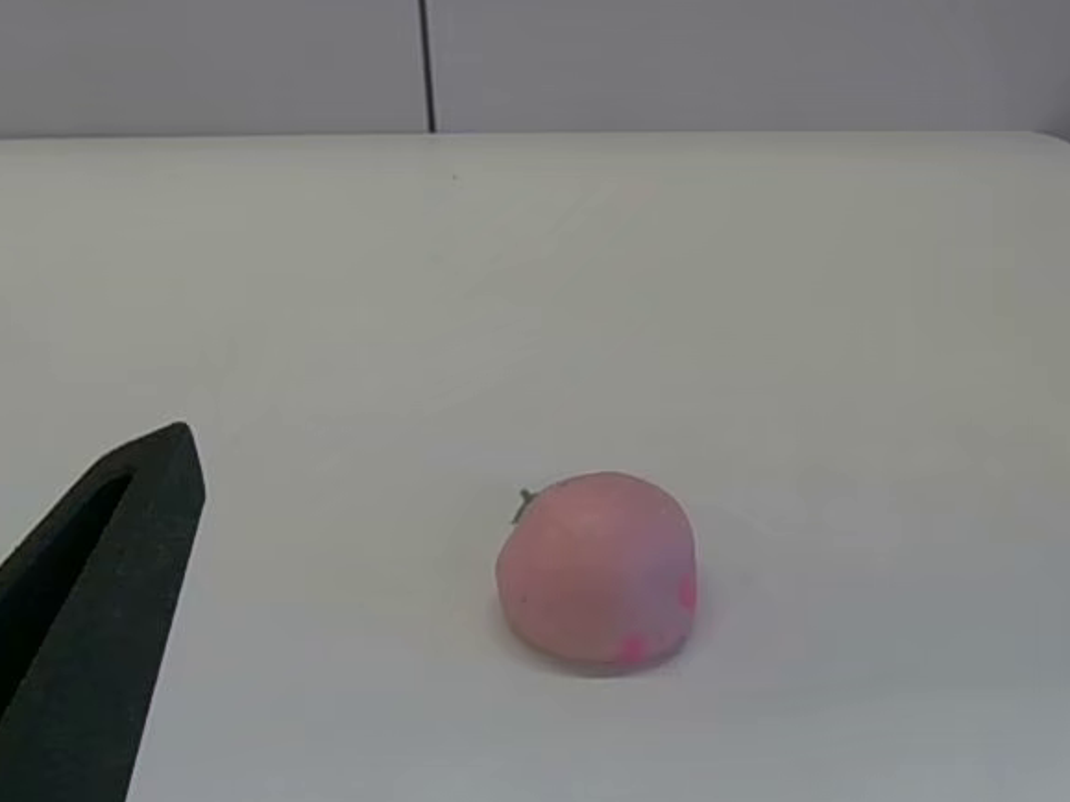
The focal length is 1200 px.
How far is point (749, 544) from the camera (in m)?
0.407
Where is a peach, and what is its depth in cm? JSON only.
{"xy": [597, 568], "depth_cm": 33.8}
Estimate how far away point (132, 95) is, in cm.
69.3
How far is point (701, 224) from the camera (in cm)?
59.0
